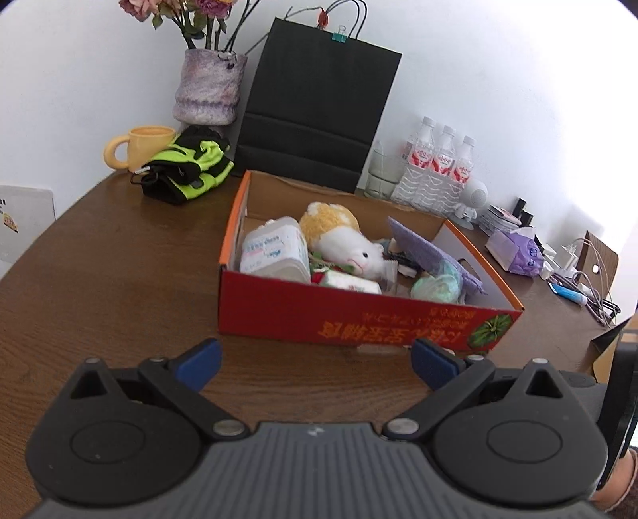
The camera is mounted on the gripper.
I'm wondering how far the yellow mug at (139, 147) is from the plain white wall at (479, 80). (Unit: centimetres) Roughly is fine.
78 centimetres.

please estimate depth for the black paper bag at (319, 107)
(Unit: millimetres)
497 millimetres.

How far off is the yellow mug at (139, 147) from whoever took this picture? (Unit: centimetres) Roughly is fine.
43 centimetres.

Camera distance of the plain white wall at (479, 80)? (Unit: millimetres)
562 millimetres.

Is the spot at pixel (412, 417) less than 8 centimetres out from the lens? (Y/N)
Y.

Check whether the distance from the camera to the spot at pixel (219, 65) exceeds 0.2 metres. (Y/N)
Y.

